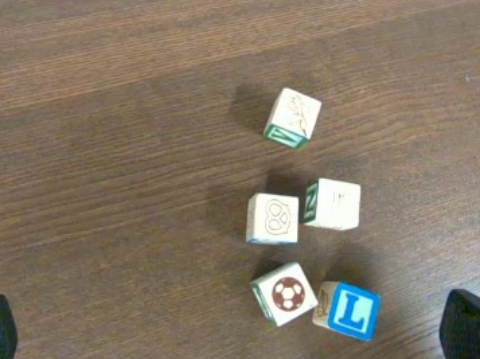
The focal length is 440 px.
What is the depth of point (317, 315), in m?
0.30
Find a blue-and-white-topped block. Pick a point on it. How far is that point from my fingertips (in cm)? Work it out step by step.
Where the fingertips would meet: pixel (227, 317), depth ≈ 9.5 cm
Blue-and-white-topped block: pixel (347, 303), depth ≈ 28.3 cm
Forward = object depth - fingertip depth = 28.3 - 9.5 = 18.8 cm
Right of the fingertips ≈ 7.6 cm
Down from the fingertips ≈ 5.7 cm
Straight-line distance = √(forward² + right² + down²) = √(18.8² + 7.6² + 5.7²) = 21.1 cm
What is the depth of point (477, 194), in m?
0.35
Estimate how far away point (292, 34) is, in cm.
36.7
